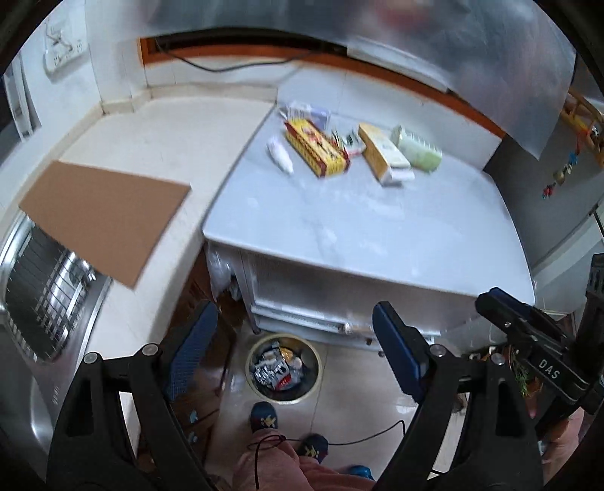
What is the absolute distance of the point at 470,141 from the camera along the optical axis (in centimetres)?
43.3

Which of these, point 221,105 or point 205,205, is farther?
point 221,105

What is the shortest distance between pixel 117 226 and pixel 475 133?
0.749m

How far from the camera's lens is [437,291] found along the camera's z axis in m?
0.285

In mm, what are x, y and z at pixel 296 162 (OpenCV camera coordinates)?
(-1, -127, 375)

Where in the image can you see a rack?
(45, 295)

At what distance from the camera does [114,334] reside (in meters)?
0.187

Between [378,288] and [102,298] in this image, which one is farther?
[378,288]

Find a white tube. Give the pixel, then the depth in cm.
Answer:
(280, 154), 35.4 cm

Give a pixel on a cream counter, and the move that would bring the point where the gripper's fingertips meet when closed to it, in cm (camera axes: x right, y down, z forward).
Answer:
(181, 136), offset (-22.6, -23.6, 26.1)

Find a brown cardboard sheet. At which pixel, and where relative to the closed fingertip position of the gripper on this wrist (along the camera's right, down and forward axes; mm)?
(102, 215), offset (-295, -70, 134)

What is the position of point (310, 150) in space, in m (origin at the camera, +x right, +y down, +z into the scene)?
(0.021, -0.140, 0.355)

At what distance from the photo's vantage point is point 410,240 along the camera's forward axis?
0.321 meters

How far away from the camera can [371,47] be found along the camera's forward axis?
317 millimetres

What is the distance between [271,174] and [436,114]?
412mm

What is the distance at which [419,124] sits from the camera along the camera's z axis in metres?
0.451

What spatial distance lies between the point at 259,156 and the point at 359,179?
173mm

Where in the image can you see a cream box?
(383, 155)

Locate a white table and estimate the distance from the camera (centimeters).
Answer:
(378, 234), 31.7 centimeters

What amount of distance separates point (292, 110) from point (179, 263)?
36.2 cm

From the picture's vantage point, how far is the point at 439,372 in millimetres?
56

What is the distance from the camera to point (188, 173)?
33.5 cm
